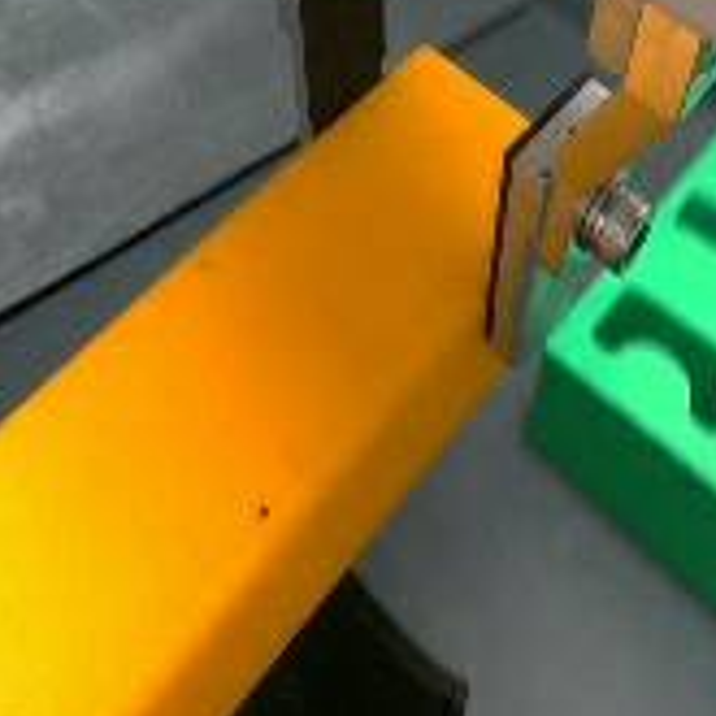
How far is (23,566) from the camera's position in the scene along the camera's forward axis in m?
0.10

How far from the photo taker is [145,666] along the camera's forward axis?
0.307ft

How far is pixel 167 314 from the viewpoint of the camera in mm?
119

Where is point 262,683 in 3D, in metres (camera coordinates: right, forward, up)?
(-0.037, 0.264, -0.094)

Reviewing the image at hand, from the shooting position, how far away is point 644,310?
31.7 centimetres

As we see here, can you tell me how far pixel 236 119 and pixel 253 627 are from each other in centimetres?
36.6

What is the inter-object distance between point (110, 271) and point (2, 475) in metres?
0.31

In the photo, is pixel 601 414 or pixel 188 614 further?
pixel 601 414

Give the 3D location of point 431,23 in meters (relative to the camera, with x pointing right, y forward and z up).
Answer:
(0.057, 0.517, 0.194)

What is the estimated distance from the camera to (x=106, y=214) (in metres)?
0.40

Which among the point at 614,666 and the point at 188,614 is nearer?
the point at 188,614

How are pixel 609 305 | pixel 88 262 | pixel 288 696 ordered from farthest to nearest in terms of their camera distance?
pixel 88 262 > pixel 609 305 > pixel 288 696

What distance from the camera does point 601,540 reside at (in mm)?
302

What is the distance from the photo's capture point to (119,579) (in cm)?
9.9

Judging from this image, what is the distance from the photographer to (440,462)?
32.6 centimetres

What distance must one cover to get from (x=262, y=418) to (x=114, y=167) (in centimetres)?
33.0

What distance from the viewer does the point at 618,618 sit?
0.927 ft

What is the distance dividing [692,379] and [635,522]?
0.198 feet

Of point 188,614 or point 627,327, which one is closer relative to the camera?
point 188,614

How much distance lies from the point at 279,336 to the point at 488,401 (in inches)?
9.59

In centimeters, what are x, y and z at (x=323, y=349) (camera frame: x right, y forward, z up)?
(-0.6, 11.5, 0.1)

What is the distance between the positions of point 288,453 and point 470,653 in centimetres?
19.6

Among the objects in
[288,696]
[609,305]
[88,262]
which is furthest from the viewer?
[88,262]
